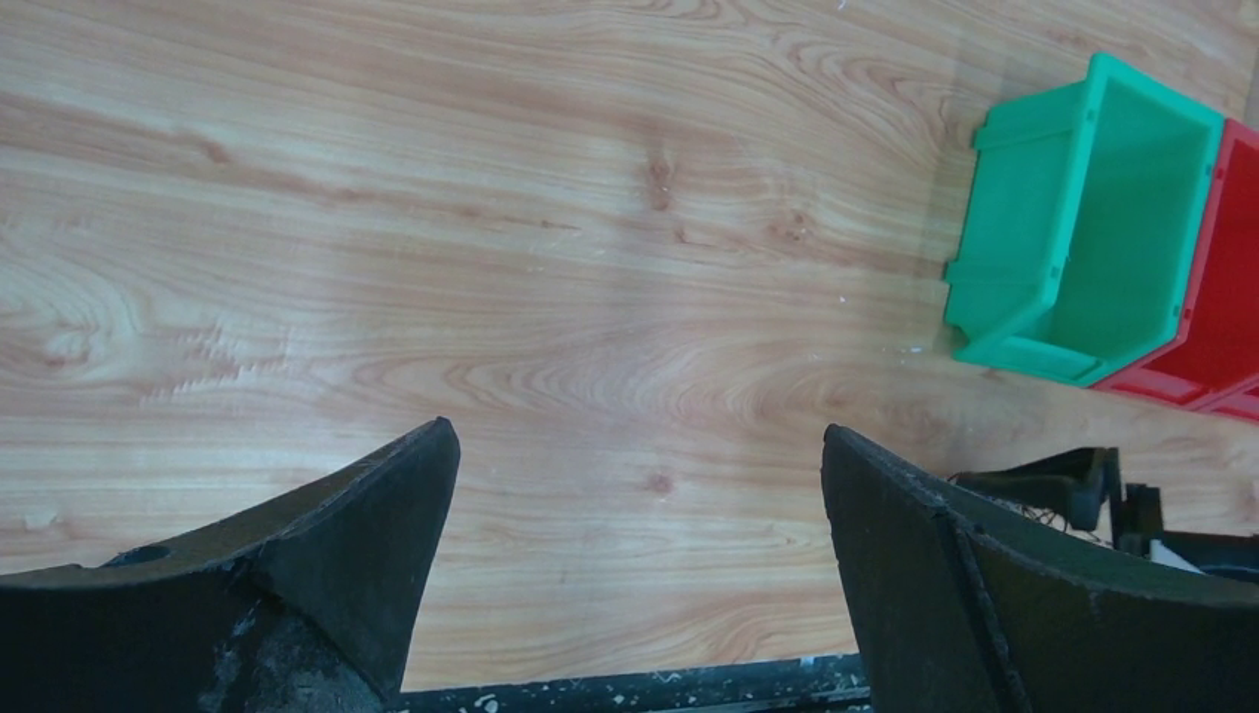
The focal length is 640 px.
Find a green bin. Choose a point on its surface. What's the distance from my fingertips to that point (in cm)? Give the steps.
Where the fingertips would meet: at (635, 437), depth ≈ 14.9 cm
Green bin: at (1063, 222), depth ≈ 35.5 cm
Forward = object depth − fingertip depth = 35.5 − 14.9 = 20.6 cm
Right of the fingertips ≈ 23.7 cm
Down from the fingertips ≈ -9.6 cm
Distance = √(forward² + right² + down²) = √(20.6² + 23.7² + (-9.6)²) = 32.8 cm
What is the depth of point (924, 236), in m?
0.42
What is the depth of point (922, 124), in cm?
41.0
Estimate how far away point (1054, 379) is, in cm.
43.4
